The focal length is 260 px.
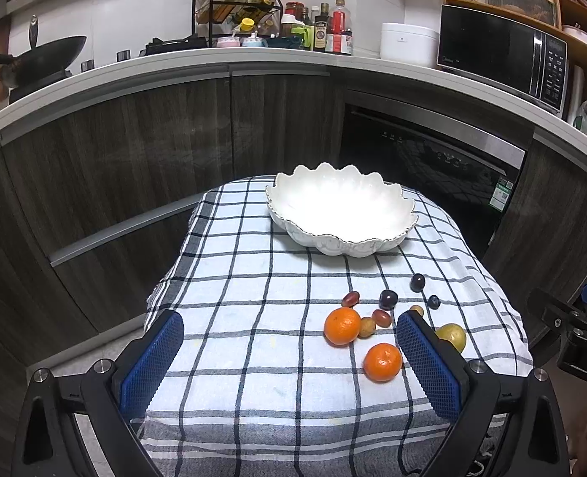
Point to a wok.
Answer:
[40, 57]

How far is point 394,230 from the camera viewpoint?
0.465 metres

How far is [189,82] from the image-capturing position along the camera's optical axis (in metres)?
0.493

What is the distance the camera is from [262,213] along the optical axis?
0.525 metres

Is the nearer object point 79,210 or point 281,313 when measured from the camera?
point 281,313

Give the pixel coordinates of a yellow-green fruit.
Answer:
(453, 336)

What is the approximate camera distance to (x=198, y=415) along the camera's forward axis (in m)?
0.213

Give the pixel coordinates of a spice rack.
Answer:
(238,6)

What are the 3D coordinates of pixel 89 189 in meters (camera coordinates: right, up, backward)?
(-0.476, 0.113, -0.460)

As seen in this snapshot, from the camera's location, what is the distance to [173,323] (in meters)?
0.095

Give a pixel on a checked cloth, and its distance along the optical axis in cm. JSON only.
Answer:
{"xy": [251, 280], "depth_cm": 38.0}

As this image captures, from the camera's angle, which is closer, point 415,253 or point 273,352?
point 273,352

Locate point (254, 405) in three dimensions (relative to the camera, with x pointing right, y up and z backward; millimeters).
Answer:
(-41, -176, -230)

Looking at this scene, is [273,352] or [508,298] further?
[508,298]

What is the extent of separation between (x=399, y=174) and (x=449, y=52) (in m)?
0.474

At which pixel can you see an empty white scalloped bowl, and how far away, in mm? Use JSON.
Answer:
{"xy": [341, 211], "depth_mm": 540}

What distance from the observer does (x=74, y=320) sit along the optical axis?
0.550 m

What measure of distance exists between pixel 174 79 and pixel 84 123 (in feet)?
0.745

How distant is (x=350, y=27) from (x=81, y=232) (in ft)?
3.585

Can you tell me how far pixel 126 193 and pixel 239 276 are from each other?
39.7 centimetres

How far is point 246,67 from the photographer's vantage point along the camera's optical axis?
0.557 m

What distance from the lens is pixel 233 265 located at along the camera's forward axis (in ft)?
1.319
